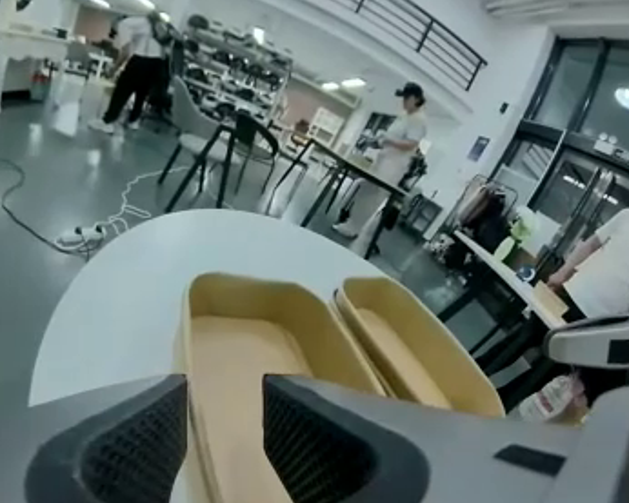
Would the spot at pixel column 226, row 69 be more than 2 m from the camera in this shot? yes
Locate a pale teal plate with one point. pale teal plate not visible
